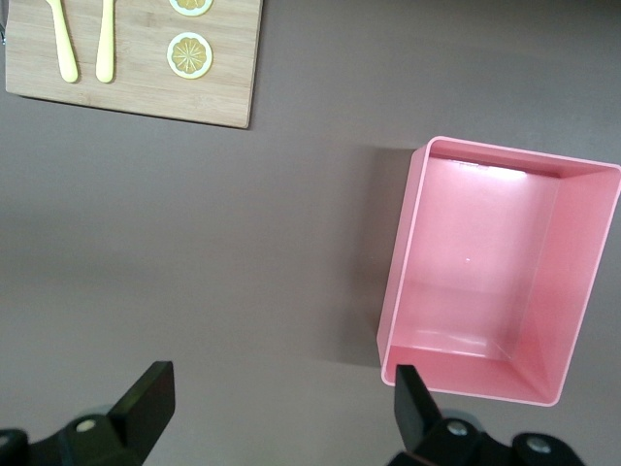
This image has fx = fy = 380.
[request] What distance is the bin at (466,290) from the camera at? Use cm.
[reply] Depth: 56.8 cm.
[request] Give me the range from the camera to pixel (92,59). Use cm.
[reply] Maybe 50.3 cm.
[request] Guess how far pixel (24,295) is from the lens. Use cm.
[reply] 57.2 cm from the camera.
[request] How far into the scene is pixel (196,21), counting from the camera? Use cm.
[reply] It's about 49.4 cm away.
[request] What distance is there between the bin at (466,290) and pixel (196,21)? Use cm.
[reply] Somewhere around 53.9 cm.
